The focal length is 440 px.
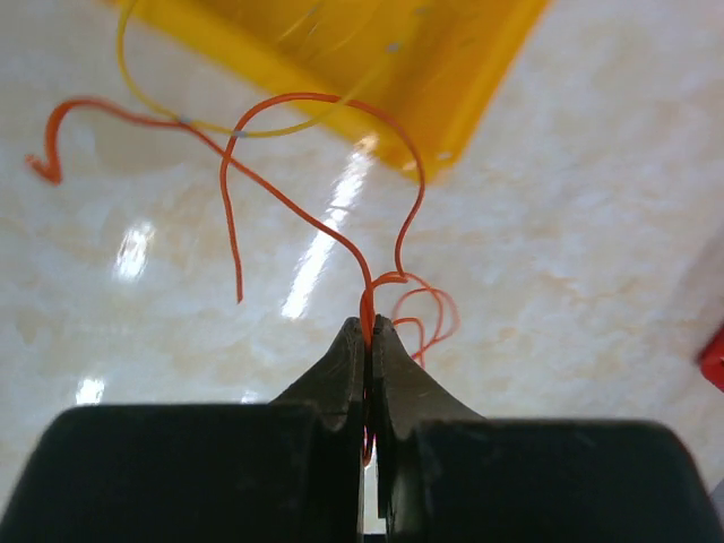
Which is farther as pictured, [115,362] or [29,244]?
[115,362]

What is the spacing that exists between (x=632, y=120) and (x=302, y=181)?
21.1cm

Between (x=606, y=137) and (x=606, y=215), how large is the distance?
56 mm

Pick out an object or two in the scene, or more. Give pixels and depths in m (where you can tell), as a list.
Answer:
- orange cable (296, 209)
- yellow bin (341, 55): 0.198 m
- thin yellow cable (171, 113)

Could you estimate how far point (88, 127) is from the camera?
180 millimetres

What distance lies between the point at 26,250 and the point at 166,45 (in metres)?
0.108

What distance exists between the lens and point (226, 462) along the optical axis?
1.25 inches

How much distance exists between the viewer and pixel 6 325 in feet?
0.664

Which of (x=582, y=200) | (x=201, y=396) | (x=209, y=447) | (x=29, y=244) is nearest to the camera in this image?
(x=209, y=447)

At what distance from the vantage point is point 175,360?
0.240 metres

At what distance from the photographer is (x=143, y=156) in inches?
7.53

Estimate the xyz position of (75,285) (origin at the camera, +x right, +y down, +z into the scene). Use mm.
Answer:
(-137, 6, 205)

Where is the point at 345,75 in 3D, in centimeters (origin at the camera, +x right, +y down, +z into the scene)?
(-1.0, -9.1, 20.3)

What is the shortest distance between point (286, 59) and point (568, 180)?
0.186m

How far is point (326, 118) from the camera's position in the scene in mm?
210

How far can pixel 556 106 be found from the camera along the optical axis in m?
0.251

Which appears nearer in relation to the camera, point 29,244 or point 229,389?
point 29,244

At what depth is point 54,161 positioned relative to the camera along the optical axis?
181 mm
